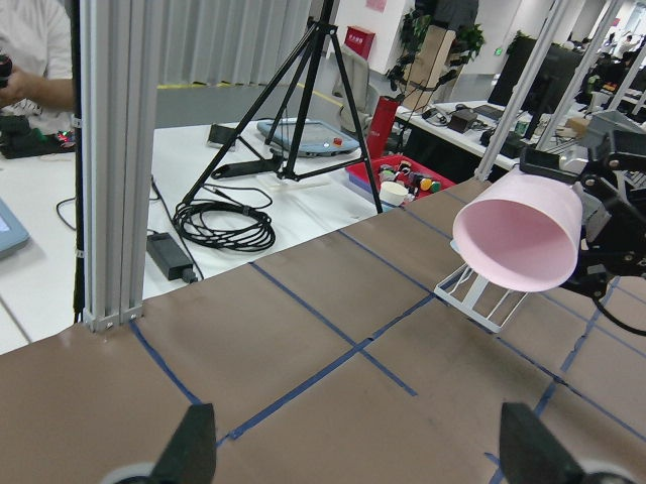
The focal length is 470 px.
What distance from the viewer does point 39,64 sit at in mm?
1377

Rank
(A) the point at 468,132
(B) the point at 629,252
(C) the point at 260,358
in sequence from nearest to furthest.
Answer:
(B) the point at 629,252 < (C) the point at 260,358 < (A) the point at 468,132

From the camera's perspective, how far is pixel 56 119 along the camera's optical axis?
139.8cm

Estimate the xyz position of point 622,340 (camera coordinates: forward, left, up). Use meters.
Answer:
(0.907, -0.577, -0.187)

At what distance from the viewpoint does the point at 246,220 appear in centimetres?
104.4

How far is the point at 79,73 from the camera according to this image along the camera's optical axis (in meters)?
0.422

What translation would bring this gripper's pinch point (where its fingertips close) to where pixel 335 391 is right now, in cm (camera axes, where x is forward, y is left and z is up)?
(45.1, -0.1, -13.6)

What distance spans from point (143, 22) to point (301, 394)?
1.464ft

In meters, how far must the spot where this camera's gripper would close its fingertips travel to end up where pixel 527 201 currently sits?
0.241

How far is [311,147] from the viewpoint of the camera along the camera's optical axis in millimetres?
1435

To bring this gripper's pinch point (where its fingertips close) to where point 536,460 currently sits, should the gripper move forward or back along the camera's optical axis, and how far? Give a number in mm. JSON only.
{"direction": "back", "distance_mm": 39}

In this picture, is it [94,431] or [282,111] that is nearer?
[94,431]

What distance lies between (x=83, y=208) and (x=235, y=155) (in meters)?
0.837

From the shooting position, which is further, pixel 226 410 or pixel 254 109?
pixel 254 109

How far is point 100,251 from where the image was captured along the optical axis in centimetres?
51.0

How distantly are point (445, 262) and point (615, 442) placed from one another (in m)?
0.425

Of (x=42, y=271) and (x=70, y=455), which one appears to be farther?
(x=42, y=271)

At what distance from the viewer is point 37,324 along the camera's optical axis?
661 millimetres

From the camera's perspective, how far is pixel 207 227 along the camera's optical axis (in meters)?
0.981

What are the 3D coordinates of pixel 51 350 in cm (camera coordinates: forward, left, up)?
(54.2, 31.7, -12.3)

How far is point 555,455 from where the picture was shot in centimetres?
11.4

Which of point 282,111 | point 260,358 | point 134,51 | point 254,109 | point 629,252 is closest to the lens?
point 629,252

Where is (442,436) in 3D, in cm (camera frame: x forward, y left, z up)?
(59.9, -15.0, -24.6)

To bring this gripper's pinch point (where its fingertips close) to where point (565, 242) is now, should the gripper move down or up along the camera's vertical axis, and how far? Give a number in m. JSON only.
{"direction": "up", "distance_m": 0.059}

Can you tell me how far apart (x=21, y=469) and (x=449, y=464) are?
0.456 metres

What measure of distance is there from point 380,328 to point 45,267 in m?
0.547

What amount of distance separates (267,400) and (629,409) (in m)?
0.582
